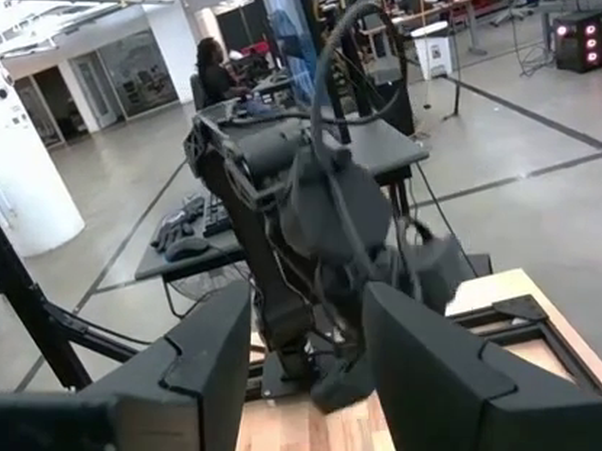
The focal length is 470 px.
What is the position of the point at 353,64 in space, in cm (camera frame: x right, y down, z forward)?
(16.3, -51.5, 151.2)

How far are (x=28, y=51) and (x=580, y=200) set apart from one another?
580.3 cm

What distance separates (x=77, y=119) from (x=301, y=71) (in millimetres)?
5621

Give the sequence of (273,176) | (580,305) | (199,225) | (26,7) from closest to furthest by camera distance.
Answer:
(273,176), (199,225), (580,305), (26,7)

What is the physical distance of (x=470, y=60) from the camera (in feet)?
21.17

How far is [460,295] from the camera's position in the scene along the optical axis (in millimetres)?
853

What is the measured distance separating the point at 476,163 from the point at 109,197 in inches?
155.09

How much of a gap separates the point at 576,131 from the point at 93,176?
5.02 m

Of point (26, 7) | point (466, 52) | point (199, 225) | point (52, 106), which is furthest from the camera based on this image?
point (466, 52)

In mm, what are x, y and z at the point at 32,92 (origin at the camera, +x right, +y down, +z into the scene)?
(-3346, -1662, 5562)

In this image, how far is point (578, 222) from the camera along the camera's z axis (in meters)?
2.56

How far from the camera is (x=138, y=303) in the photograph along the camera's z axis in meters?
3.01

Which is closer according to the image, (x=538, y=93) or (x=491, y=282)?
(x=491, y=282)

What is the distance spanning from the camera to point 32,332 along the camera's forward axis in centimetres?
70.0

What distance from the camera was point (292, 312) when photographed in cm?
70.2

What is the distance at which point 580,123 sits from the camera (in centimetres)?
365.4

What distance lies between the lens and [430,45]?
6.03 meters

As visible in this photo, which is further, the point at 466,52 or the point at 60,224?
the point at 466,52

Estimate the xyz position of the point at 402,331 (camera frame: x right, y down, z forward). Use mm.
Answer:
(17, 18, 82)

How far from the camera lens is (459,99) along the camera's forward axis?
5176 mm

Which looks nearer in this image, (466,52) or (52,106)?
(52,106)

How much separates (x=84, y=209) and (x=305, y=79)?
4.79m

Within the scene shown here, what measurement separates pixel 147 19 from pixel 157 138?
4.845ft
